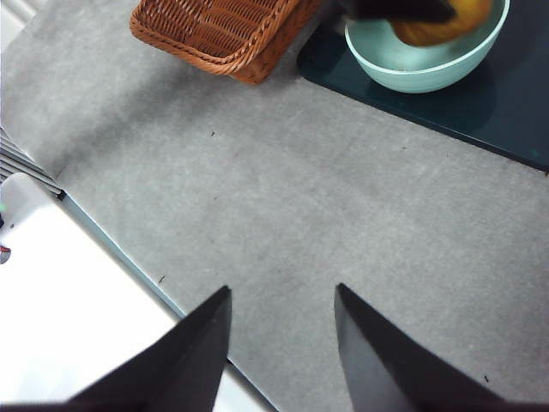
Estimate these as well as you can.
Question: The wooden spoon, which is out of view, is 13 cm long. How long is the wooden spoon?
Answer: 13 cm

Question: How far from the camera would you say point (121, 45) is?
Answer: 531mm

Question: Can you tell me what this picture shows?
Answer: A wrist or hand-held camera looks down at a grey surface with a woven brown basket, a pale green bowl on a dark tray or mat, and two dark gripper fingers at the bottom edge.

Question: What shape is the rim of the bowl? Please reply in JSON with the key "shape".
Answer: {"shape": "round"}

Question: Work out how far the basket @ (219, 29) is from the camera's viewpoint.
Answer: 455mm

